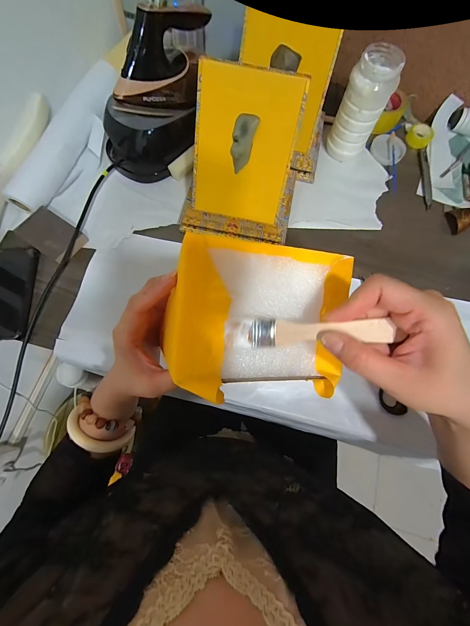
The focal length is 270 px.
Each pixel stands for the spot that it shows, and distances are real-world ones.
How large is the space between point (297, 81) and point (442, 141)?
1.478 ft

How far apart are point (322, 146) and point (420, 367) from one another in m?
0.575

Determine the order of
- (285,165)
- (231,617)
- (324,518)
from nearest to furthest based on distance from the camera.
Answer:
(231,617) → (324,518) → (285,165)

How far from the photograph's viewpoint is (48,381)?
743mm

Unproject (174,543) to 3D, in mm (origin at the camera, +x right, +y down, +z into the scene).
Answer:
(-48, 183, 216)

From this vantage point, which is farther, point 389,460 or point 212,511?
point 389,460

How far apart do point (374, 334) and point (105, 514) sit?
281 mm

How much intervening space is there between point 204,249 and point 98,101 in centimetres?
56.4

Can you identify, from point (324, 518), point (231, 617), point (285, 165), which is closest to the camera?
point (231, 617)

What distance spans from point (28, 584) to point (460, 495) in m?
0.399

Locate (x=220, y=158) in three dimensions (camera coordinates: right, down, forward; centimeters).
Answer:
(-2.4, -24.5, 43.2)

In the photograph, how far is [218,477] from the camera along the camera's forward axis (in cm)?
29.7

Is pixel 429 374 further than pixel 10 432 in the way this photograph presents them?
No

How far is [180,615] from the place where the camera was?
0.168 meters

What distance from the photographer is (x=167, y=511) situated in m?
0.245

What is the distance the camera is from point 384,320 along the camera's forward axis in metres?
0.200

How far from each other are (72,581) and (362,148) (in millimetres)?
752

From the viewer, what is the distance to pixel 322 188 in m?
0.563

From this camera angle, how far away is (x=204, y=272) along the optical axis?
0.202 meters

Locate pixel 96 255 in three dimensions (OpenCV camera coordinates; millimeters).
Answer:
(-251, -104, 493)

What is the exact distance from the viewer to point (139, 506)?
0.826ft

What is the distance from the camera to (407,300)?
178 millimetres

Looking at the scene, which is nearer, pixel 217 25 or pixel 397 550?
pixel 397 550
